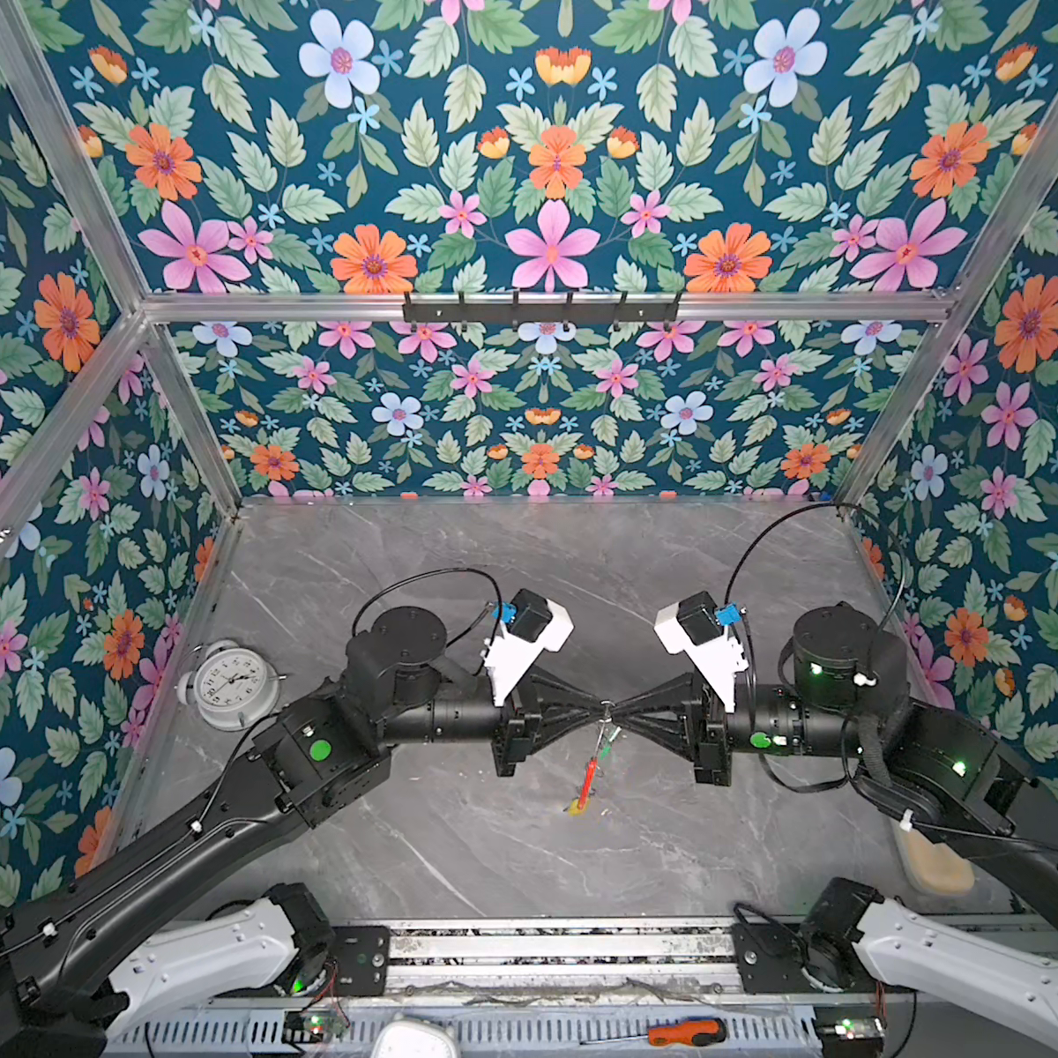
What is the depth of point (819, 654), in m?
0.452
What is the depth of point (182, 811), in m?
0.450
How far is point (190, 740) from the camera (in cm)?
93.4
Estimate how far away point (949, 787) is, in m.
0.429
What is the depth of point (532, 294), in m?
0.952
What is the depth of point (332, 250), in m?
0.898
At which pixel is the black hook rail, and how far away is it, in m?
(626, 310), 0.933 m
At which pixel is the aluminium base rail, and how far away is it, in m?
(487, 960), 0.766 m
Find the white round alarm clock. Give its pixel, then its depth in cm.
(231, 686), 94.0 cm
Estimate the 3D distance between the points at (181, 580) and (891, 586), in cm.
124.9
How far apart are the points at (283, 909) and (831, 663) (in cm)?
57.1
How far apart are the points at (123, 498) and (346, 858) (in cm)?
60.9
